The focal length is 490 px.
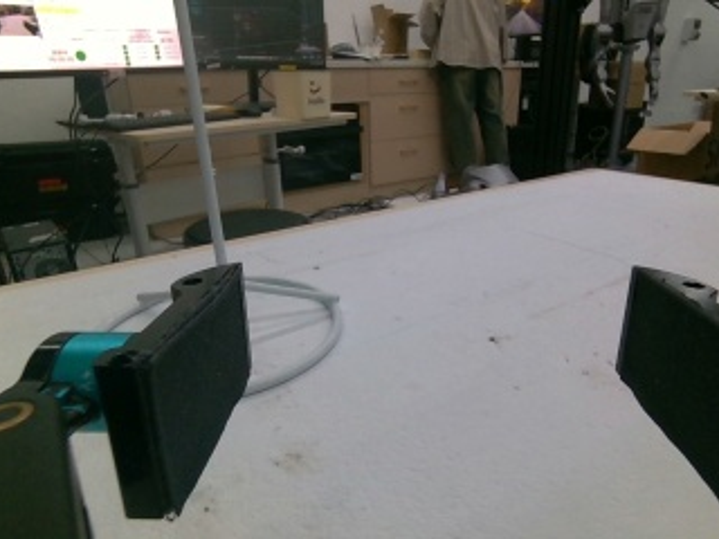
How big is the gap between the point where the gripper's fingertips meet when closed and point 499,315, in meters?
0.19

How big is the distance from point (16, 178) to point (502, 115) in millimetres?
2503

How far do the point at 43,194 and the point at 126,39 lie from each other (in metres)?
1.19

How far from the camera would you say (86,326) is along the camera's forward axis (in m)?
0.30

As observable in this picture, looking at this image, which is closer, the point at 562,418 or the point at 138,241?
the point at 562,418

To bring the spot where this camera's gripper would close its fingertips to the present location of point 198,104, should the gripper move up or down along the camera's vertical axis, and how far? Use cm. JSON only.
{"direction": "up", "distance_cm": 8.2}

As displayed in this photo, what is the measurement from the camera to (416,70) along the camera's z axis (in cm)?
291.8

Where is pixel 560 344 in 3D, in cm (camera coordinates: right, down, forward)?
(10.6, 4.0, 25.2)

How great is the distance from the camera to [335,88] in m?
2.70

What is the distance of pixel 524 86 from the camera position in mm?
3399

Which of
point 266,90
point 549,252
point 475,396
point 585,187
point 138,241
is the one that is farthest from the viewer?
point 266,90

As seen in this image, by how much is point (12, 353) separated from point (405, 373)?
212 millimetres

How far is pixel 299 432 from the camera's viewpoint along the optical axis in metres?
0.20

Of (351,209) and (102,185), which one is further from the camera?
(351,209)

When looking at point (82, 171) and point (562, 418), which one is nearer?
point (562, 418)

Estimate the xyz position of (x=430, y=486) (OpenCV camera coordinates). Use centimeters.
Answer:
(2.5, 7.6, 17.0)

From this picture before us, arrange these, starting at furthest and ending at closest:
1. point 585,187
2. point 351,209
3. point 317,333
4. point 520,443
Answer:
point 351,209, point 585,187, point 317,333, point 520,443

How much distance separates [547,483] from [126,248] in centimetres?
253.7

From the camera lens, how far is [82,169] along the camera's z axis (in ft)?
7.62

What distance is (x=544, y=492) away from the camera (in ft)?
0.54

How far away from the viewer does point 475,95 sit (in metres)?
2.79

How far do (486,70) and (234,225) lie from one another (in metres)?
2.06

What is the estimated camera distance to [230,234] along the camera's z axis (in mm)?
1167

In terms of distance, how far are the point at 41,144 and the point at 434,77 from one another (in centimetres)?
214.1

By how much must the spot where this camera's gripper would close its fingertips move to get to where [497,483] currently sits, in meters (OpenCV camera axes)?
(0.032, 0.069, 0.057)

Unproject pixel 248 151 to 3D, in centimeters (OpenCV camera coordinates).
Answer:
(-46.4, -49.5, 206.4)

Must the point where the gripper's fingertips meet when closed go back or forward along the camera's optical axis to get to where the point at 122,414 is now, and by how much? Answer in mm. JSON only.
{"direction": "back", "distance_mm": 47}
